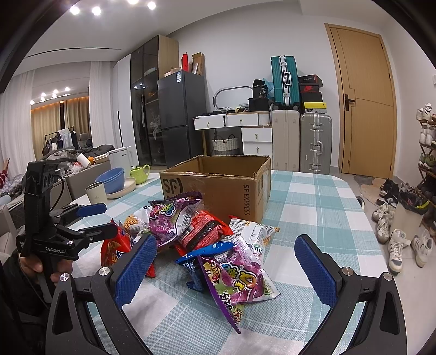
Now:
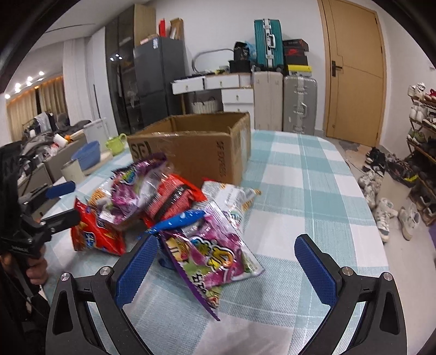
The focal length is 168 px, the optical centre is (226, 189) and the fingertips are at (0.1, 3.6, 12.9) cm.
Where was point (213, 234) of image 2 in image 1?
[241, 261]
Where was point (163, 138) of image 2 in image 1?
[195, 178]
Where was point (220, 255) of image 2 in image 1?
[246, 278]
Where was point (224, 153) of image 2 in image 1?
[249, 194]
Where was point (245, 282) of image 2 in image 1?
[264, 303]
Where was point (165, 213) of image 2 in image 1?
[198, 243]
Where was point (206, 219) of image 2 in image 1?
[235, 249]
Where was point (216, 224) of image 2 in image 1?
[242, 254]
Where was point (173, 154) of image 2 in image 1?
[203, 192]
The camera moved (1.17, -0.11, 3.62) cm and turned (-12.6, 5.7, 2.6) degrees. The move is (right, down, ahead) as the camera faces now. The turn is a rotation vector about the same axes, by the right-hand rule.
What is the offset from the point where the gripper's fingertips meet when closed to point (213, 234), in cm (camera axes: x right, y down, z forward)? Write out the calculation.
Same point in image 1: (241, 261)
Lens distortion: too large to triangulate
Depth by eye: about 13.9 cm
Right of the camera = (x - centre x) * depth / focal length = (213 - 226) * 13.9 / 168 = -1.1 cm
Down from the camera = (y - centre y) * depth / focal length = (234 - 189) * 13.9 / 168 = 3.7 cm
Offset = (right, down, depth) - fingertips = (-1.1, 3.7, 13.9) - (0.1, 3.6, 12.9) = (-1.2, 0.1, 1.0) cm
Between the fingers? maybe
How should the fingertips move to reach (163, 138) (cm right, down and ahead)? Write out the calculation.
Same point in image 1: (195, 178)
Lens distortion: too large to triangulate
Depth by eye: about 23.0 cm
Right of the camera: about -9.4 cm
Down from the camera: about -7.5 cm
Offset = (right, down, depth) - fingertips = (-9.4, -7.5, 23.0) - (0.1, 3.6, 12.9) = (-9.5, -11.1, 10.1) cm
Between the fingers? no
